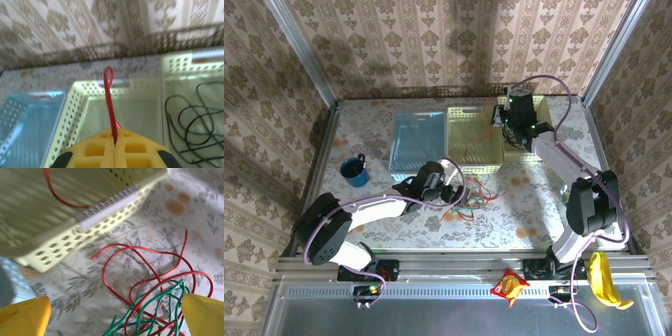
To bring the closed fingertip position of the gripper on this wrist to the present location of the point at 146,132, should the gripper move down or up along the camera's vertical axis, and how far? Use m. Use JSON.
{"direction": "down", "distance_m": 0.072}

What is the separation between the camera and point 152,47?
0.410 m

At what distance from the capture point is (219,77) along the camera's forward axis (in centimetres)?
31.3

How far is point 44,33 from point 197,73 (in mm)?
451

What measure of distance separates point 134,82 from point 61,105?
0.173 m

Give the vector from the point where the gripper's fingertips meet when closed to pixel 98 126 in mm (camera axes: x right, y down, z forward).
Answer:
(-38, 73, 250)

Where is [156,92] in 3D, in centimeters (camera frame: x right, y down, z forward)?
(9.8, 1.9, 30.7)

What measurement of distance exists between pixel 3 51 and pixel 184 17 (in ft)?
2.122

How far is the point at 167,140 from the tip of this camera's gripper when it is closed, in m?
0.153

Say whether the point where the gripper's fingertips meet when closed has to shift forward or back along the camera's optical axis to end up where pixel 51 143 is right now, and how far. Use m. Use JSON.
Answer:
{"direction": "forward", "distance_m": 0.176}

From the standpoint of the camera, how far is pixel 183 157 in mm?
256

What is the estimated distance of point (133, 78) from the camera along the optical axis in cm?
29.1

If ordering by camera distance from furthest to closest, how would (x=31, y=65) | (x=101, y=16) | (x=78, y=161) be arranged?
(x=31, y=65) → (x=101, y=16) → (x=78, y=161)

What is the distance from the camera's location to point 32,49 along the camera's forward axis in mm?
503

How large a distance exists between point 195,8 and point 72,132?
0.399m

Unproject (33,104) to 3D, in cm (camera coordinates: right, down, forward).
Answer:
(-25.7, 6.7, 44.0)

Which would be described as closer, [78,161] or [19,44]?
[78,161]

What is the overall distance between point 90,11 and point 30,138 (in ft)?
1.272

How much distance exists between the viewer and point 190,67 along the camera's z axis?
12.11 inches

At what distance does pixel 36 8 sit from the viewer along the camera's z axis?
1.174 ft

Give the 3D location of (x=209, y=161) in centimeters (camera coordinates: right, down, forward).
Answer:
(17.2, 13.9, 24.3)

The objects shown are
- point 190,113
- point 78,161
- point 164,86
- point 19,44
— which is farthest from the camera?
point 19,44

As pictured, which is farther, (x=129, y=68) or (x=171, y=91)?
(x=129, y=68)

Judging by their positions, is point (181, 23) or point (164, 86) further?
point (181, 23)

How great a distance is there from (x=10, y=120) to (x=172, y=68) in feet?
1.539

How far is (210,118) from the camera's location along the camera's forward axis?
27.6cm

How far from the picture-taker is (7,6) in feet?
1.196
